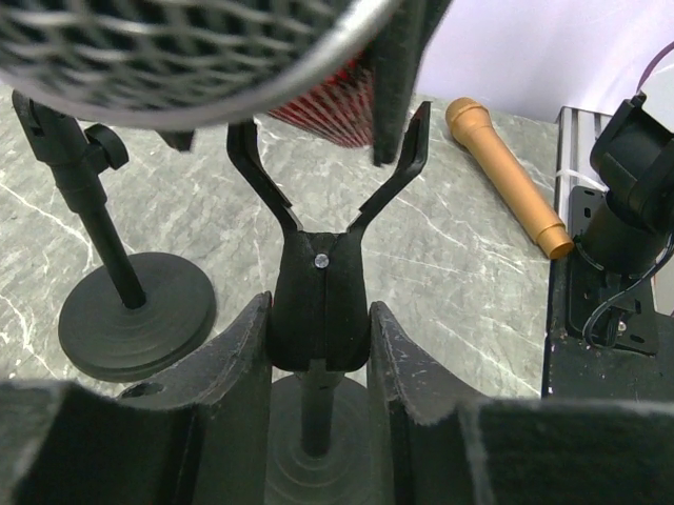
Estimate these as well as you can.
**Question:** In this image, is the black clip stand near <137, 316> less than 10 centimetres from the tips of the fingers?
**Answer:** No

